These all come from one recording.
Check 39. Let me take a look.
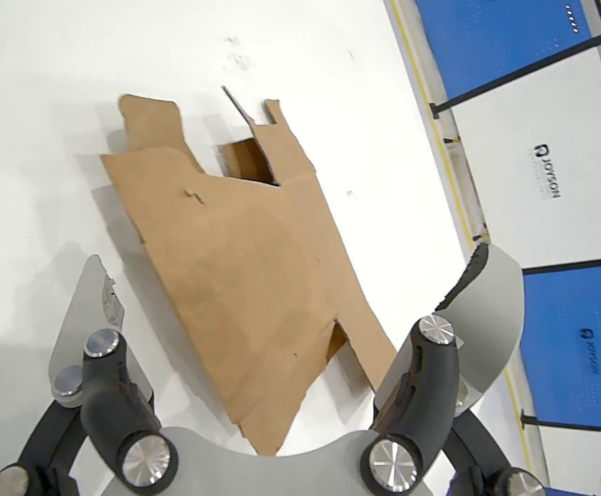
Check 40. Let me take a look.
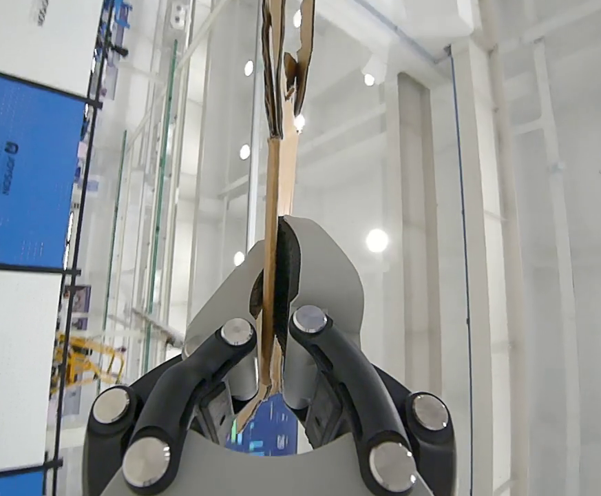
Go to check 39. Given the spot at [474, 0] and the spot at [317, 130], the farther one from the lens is the spot at [474, 0].
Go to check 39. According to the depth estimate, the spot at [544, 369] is one hundred sixteen inches from the camera.
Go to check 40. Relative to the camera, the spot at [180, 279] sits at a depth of one hundred sixty-one inches.
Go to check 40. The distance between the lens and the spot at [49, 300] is ninety-two inches.
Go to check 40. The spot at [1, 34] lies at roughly eighty-two inches from the camera.
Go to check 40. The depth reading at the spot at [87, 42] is ninety-six inches.
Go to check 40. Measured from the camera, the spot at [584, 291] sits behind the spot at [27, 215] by twenty inches.
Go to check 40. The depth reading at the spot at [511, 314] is one hundred twenty-three inches.
